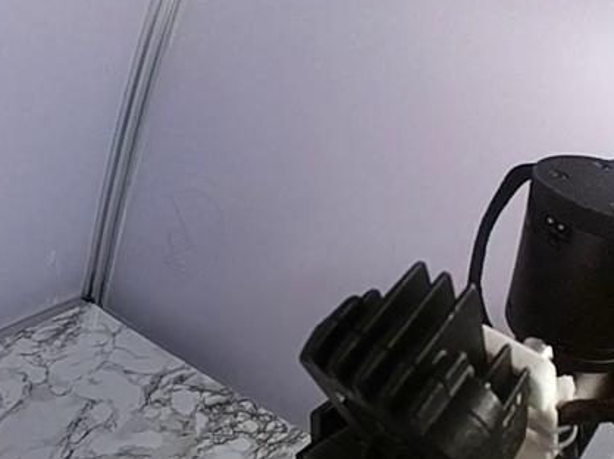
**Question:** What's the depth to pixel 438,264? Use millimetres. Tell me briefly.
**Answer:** Seen from the camera, pixel 438,264 lies at a depth of 630 mm.

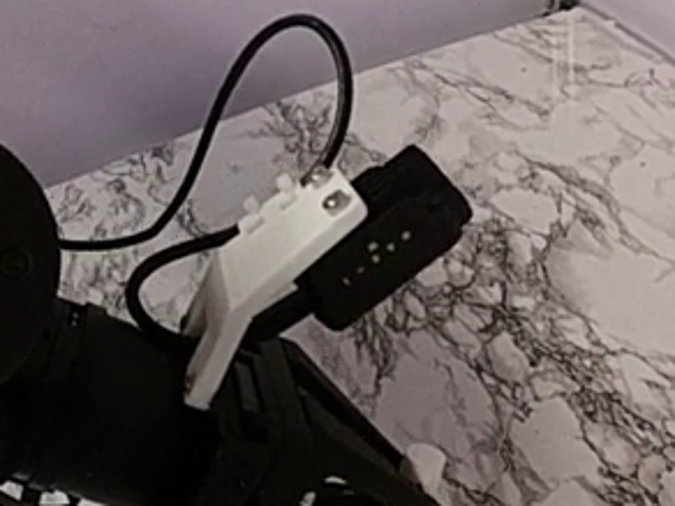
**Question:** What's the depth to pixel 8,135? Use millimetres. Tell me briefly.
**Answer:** Seen from the camera, pixel 8,135 lies at a depth of 736 mm.

